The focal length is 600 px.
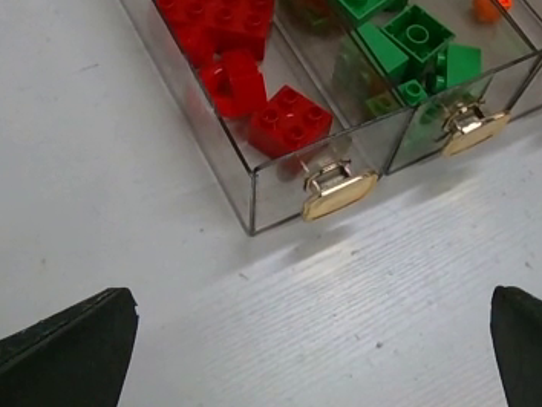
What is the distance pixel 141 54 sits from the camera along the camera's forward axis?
0.350 m

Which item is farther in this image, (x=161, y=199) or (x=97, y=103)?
(x=97, y=103)

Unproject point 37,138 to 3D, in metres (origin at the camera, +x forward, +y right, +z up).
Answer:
(0.322, -0.119, 0.033)

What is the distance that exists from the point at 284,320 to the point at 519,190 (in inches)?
5.97

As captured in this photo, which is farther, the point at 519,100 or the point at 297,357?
the point at 519,100

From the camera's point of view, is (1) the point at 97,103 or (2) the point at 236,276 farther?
(1) the point at 97,103

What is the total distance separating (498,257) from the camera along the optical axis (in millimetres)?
304

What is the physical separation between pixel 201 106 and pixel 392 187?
0.361ft

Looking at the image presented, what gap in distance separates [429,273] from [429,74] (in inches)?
4.51

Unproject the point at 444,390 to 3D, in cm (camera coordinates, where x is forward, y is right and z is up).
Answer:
(27.1, 8.2, -8.8)

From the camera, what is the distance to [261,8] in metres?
0.342

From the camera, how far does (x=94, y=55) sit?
348 millimetres

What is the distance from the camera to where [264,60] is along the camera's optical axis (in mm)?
352

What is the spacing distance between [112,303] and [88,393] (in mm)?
22

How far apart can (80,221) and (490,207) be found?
0.697 ft

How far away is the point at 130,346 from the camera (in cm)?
15.1

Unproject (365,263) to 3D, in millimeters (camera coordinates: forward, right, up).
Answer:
(299, 48, -31)

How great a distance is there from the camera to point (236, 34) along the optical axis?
33.7cm

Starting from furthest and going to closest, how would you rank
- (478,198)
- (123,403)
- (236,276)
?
(478,198)
(236,276)
(123,403)

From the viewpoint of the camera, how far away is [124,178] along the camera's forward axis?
0.314 metres

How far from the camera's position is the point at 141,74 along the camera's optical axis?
13.54 inches

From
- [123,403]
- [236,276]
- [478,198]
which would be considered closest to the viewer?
[123,403]

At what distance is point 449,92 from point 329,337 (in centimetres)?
12.7
